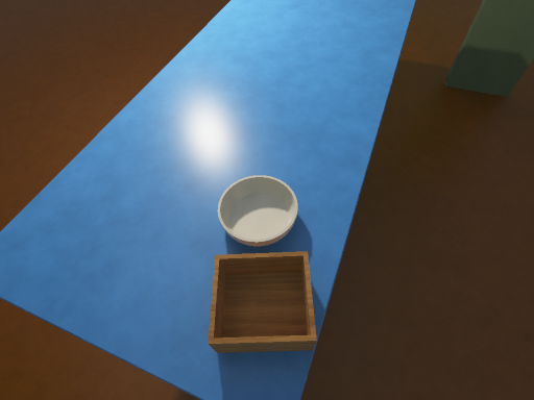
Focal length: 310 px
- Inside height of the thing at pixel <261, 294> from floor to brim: 0.063 m
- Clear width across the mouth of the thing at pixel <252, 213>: 0.138 m
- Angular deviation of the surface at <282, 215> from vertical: 90 deg
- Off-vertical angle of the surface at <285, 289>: 90 deg
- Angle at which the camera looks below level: 55 deg
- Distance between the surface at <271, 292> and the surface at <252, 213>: 0.162 m
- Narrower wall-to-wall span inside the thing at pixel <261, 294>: 0.114 m
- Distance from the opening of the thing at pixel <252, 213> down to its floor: 0.036 m
